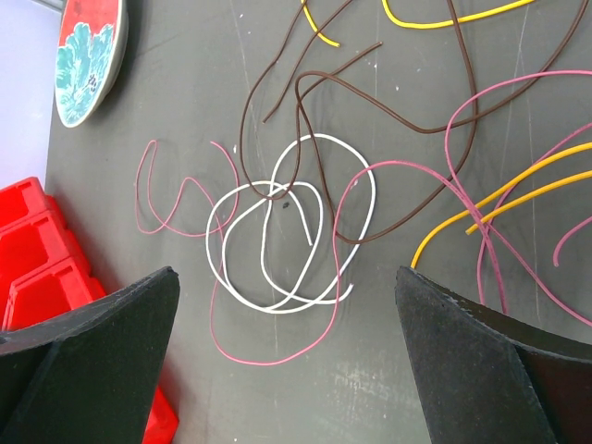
Which is closer: the surface at 160,413, the surface at 31,370?
A) the surface at 160,413
B) the surface at 31,370
B
What distance is there between the surface at 40,205 and the surface at 368,284?
A) 26.2 centimeters
B) 50.7 centimeters
C) 13.5 centimeters
D) 98.3 centimeters
B
Which is nearer in depth, the surface at 40,205 or the surface at 101,372?
A) the surface at 101,372
B) the surface at 40,205
A
What distance is there between the surface at 71,229 and the surface at 92,352?
A) 50.8 centimeters
B) 74.7 centimeters
A
Tell me the distance from the viewpoint to the surface at 368,284.
A) 36.7 centimeters
B) 19.3 centimeters
C) 69.7 centimeters
D) 132.4 centimeters
B
Depth to the surface at 71,229, please.
A) 8.9 centimeters
B) 28.6 centimeters
C) 51.2 centimeters
D) 15.9 centimeters
C
How far off is the surface at 31,370 from the surface at 101,372?
A) 2.5 centimeters
B) 0.8 centimeters
C) 0.5 centimeters
D) 1.4 centimeters
A
How far into the scene is the surface at 92,352, counting from the camera?
A) 8.4 centimeters
B) 4.5 centimeters
A
